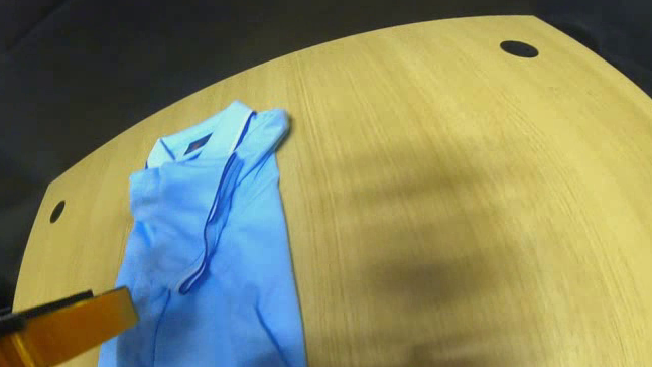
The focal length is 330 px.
Q: What distance separates pixel 172,227 from the camera in cm? Round it. Use a full sentence.
A: The distance between the lens and pixel 172,227 is 30 centimetres.
Q: How far is it from pixel 315,71 over to pixel 172,227 in cm? Round it. Use a full sentence.
A: The distance of pixel 315,71 from pixel 172,227 is about 30 centimetres.
Q: Depth check: is pixel 190,276 in front of pixel 64,93 from the camera's point of view? Return a boolean.
A: true
Q: Could you tell me how far apart pixel 64,93 and pixel 190,276 really are in cm? Round it. Use a full sentence.
A: A straight line from pixel 64,93 to pixel 190,276 would be 47 centimetres long.
Q: Does pixel 332,148 lie beyond 60 centimetres of the camera? Return a boolean.
A: false
Q: Is pixel 402,290 less than 26 centimetres from the camera? Return a boolean.
A: true
Q: Quick one: depth of pixel 191,63 in cm? Round it. Use a full sentence.
A: Seen from the camera, pixel 191,63 lies at a depth of 46 centimetres.
Q: Give me the range from the camera to pixel 315,71. In cm, please. Round it. Use a full sentence.
A: The distance from the camera to pixel 315,71 comes out to 43 centimetres.
